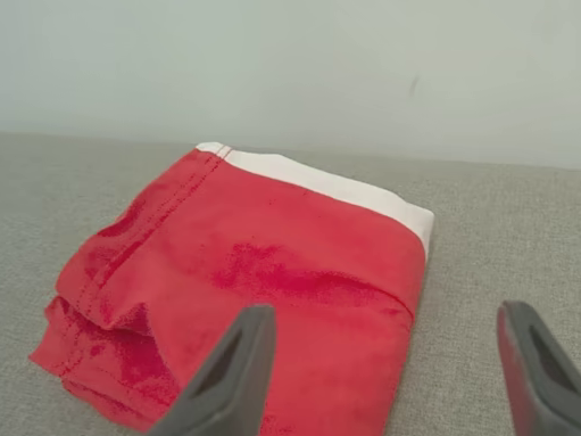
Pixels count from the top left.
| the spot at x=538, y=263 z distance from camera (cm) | 29.7 |
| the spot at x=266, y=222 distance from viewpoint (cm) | 29.1 |
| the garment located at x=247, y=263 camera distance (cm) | 27.6 |
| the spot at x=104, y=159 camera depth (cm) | 49.3 |
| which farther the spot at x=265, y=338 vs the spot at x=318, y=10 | spot at x=318, y=10 |
